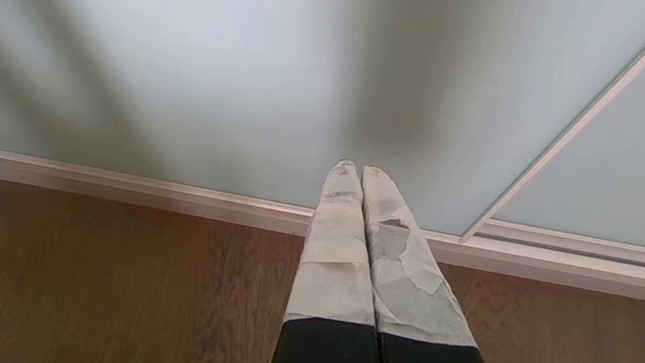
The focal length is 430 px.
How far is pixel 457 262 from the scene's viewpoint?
830 mm

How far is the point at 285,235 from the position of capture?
0.833 metres

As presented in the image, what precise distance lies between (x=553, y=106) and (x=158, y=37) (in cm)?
41.2

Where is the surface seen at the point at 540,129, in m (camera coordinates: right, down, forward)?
(0.240, -0.057, 0.471)

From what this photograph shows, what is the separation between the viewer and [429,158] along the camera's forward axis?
1.810 feet

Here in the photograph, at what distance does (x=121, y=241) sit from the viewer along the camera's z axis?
0.791 metres

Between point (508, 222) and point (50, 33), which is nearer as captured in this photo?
point (50, 33)

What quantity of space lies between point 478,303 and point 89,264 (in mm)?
733

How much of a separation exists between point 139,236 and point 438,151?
578 mm

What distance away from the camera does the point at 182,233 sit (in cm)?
81.1

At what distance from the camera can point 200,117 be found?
55.6 cm

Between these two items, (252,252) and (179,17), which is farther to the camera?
(252,252)

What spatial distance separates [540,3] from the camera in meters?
0.340

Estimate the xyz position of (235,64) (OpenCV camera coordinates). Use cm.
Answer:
(-9.3, -12.5, 45.7)

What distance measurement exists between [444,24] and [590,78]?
15.2 centimetres

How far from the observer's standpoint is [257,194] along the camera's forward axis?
2.413 feet
